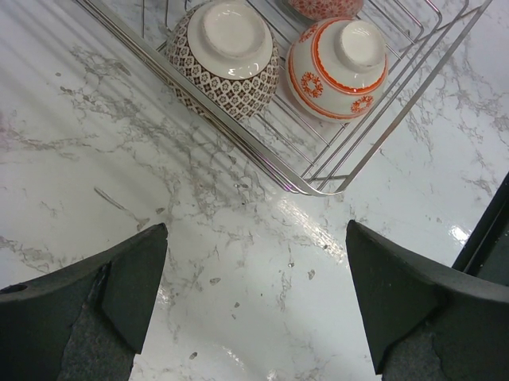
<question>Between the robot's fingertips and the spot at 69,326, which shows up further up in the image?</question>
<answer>the robot's fingertips</answer>
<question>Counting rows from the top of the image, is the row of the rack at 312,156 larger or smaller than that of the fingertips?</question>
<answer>smaller</answer>
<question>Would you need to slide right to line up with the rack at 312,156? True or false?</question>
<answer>true</answer>
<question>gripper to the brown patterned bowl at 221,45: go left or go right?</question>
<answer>left</answer>
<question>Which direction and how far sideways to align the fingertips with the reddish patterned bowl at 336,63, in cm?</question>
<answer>right 7.5</answer>
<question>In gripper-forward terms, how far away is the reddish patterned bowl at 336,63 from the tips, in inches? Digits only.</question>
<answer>7.9</answer>
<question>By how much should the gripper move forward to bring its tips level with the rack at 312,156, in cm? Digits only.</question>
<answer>17.7</answer>
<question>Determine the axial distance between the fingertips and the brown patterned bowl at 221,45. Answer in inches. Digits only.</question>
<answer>6.8</answer>
